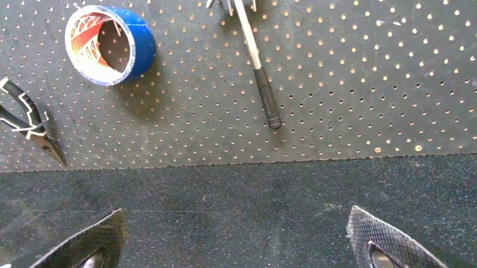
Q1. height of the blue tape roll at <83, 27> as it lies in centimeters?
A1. 24.3 centimetres.

